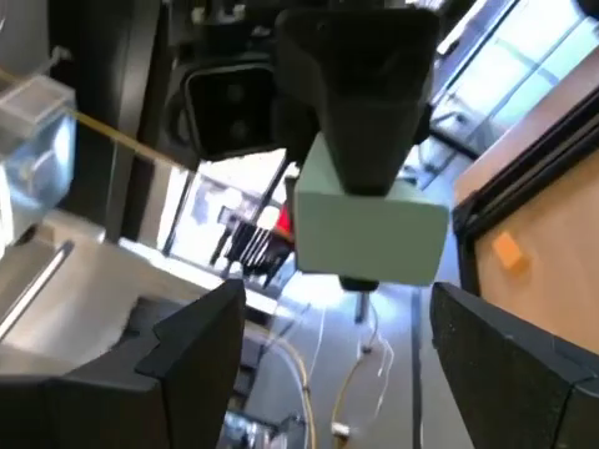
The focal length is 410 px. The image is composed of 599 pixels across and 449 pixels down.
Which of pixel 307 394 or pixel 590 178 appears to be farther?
pixel 307 394

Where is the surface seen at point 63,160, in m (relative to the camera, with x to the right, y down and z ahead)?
(-1.402, -0.381, 2.392)

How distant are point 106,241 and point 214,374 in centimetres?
349.7

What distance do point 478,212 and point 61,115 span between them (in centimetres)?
224.7

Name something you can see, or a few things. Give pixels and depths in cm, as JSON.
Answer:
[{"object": "block", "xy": [368, 231], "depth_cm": 11.4}]

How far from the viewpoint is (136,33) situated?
7.434 feet

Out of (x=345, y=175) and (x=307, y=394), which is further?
(x=307, y=394)

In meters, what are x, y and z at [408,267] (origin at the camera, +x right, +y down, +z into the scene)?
(0.032, 0.012, 0.116)

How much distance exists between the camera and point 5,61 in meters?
2.105

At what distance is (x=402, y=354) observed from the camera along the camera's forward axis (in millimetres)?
1800

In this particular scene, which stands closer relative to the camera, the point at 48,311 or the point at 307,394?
the point at 307,394

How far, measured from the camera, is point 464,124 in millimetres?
2048

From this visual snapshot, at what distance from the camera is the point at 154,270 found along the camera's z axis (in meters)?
3.239

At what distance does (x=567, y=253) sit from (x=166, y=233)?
316.6 centimetres

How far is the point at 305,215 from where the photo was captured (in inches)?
4.55

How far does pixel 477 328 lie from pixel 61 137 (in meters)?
2.630

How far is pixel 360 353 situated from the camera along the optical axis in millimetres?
2142

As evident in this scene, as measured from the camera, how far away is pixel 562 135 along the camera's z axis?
1.706 ft
